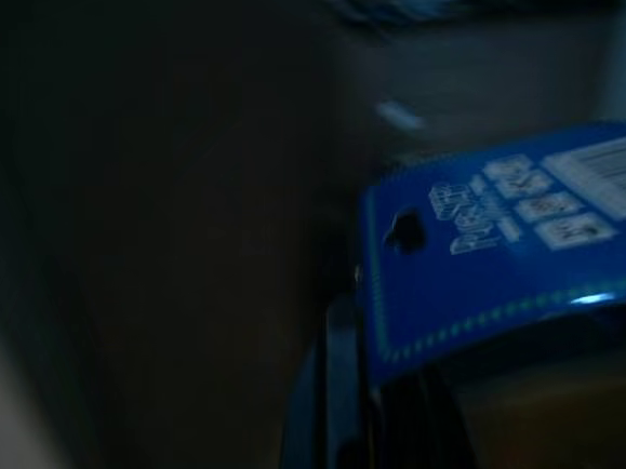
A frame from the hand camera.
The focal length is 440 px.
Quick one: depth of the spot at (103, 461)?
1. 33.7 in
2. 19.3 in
1. 33.7 in
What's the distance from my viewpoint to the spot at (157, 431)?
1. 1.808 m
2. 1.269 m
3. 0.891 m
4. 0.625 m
3. 0.891 m
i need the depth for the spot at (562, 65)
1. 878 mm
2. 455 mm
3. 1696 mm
1. 878 mm
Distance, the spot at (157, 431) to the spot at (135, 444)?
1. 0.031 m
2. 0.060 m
2. 0.060 m
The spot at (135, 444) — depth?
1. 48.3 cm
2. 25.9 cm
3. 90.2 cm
3. 90.2 cm
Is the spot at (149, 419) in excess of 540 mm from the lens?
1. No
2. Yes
2. Yes
